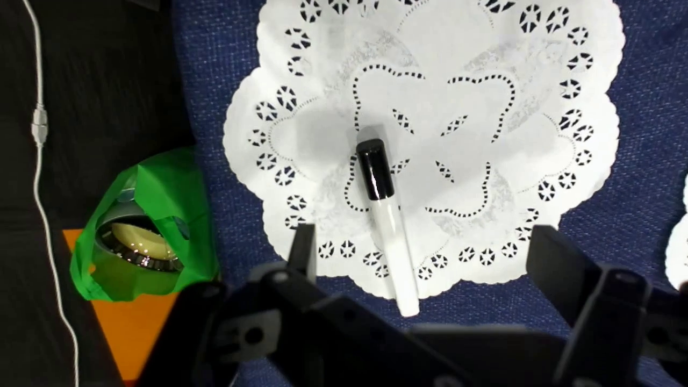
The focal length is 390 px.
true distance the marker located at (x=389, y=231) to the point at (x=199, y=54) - 0.16 m
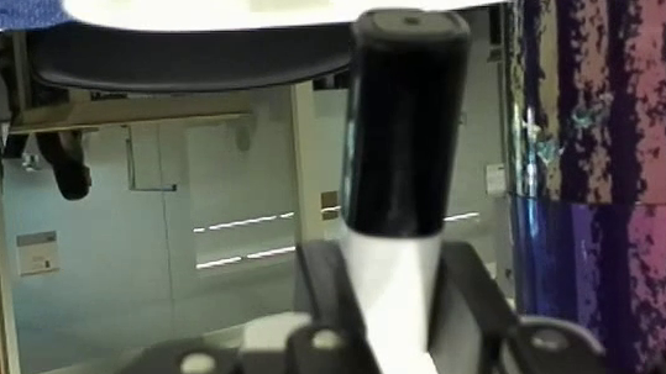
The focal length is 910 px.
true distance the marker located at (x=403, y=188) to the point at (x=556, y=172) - 0.12 m
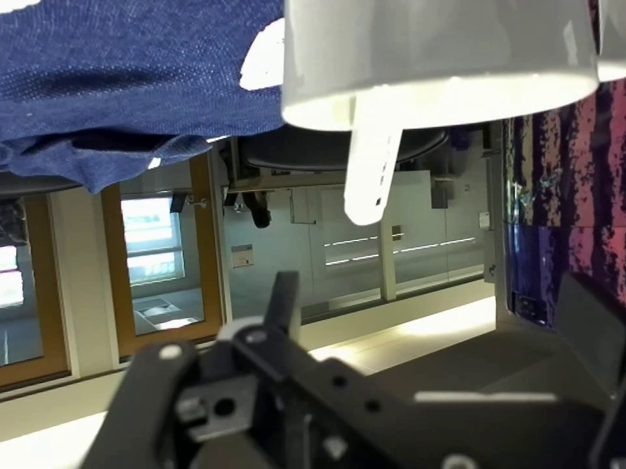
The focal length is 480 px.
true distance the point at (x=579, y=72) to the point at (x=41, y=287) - 4.36 m
